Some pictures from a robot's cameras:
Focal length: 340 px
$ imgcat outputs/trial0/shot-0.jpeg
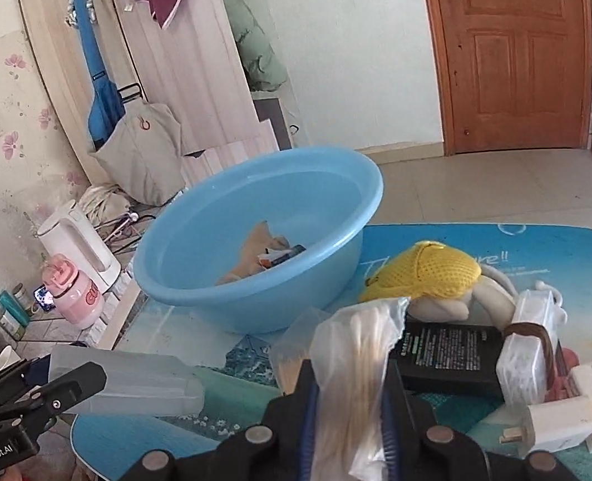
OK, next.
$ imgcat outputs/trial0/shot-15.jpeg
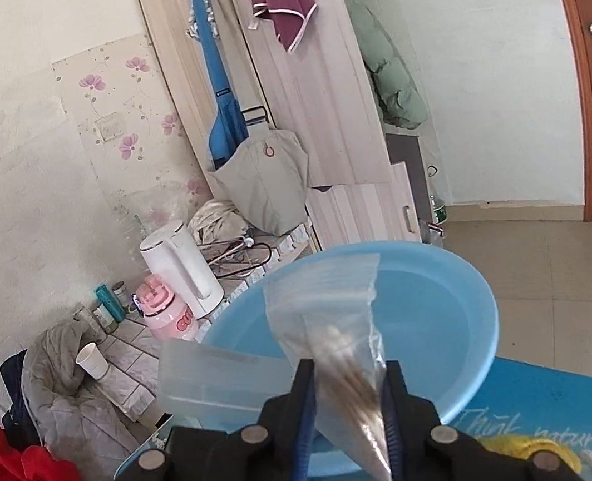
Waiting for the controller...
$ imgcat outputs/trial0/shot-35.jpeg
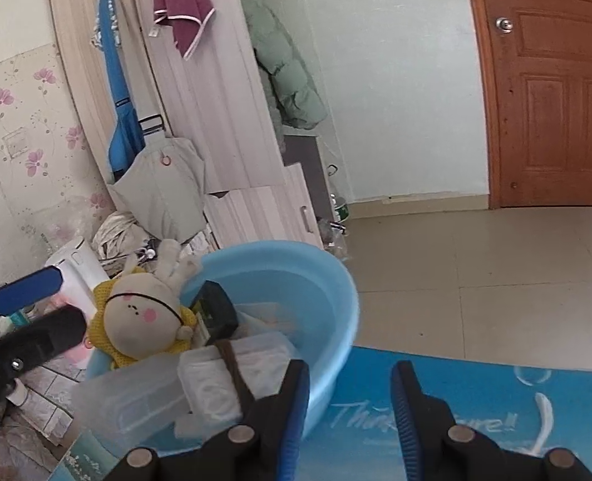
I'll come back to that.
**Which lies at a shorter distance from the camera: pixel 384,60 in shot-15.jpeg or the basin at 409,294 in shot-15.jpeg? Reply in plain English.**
Pretty sure it's the basin at 409,294 in shot-15.jpeg.

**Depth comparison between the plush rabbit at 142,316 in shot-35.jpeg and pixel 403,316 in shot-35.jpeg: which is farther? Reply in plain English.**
Pixel 403,316 in shot-35.jpeg is further.

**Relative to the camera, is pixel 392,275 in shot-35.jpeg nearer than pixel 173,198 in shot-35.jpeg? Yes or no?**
No

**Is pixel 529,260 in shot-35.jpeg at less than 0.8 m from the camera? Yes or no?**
No

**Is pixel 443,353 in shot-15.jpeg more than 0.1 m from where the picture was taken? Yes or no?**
Yes

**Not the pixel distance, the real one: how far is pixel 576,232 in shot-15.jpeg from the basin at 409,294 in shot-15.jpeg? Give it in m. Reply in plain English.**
approx 1.325 m

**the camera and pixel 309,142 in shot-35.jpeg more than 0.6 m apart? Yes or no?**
Yes

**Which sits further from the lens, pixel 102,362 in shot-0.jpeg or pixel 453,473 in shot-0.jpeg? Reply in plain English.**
Looks like pixel 102,362 in shot-0.jpeg.

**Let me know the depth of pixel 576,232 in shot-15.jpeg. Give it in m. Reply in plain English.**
Depth: 1.093 m.

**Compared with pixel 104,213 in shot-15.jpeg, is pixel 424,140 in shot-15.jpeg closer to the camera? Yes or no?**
No

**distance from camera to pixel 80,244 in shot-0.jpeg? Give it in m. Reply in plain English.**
0.637 m from the camera.

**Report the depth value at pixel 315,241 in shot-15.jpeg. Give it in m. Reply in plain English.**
The depth is 1.117 m.

